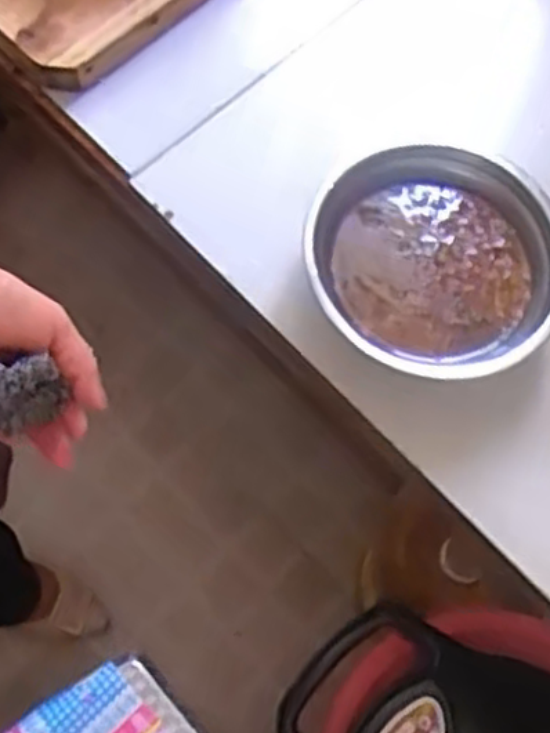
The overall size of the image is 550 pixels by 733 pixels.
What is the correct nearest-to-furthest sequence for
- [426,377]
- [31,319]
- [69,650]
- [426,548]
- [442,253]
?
[31,319], [426,377], [442,253], [426,548], [69,650]

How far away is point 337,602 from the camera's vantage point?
1311 millimetres

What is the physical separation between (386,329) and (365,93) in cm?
25.5

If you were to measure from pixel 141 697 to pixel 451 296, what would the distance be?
1.207 ft

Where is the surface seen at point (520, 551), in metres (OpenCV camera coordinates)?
(0.169, 0.127, 0.665)

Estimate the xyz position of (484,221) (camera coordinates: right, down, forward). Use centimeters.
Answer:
(15.8, -11.0, 70.7)

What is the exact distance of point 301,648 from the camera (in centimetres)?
130.4

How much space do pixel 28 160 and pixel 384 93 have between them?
0.849m

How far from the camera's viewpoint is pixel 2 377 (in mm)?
475

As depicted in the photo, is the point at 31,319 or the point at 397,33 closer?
the point at 31,319

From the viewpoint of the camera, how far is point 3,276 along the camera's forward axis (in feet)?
1.571

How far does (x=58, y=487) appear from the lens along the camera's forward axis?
137.9cm

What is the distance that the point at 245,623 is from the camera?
1.325 metres

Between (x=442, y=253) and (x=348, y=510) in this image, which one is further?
(x=348, y=510)

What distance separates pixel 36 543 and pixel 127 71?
0.756 metres

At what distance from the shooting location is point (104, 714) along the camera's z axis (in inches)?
27.17

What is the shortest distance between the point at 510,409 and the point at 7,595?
0.840 m

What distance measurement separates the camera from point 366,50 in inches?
32.19

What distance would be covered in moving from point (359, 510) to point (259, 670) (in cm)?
25.4

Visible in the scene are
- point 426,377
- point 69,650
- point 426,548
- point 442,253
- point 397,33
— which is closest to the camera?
point 426,377

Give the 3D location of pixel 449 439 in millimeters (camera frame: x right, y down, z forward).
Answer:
(120, 49, 653)

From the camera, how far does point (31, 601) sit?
4.236ft

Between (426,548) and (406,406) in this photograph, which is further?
(426,548)
